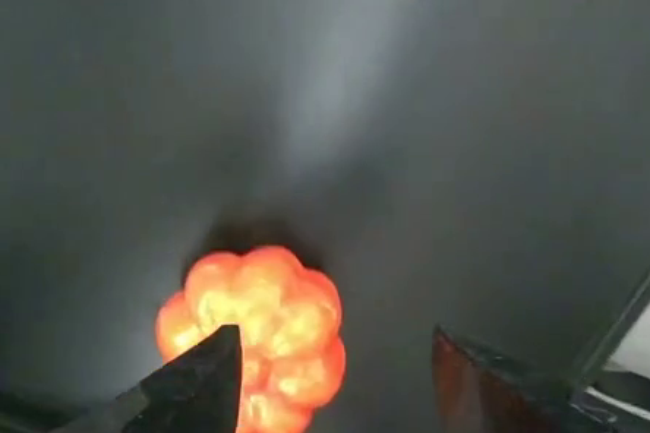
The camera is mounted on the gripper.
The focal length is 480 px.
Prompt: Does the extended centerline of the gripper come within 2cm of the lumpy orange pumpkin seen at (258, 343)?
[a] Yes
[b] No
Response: b

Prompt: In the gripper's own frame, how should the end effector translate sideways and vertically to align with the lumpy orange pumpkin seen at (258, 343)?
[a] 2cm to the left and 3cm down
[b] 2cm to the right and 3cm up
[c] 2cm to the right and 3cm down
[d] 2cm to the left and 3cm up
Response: a

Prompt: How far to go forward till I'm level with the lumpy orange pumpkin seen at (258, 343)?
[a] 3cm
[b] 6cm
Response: b

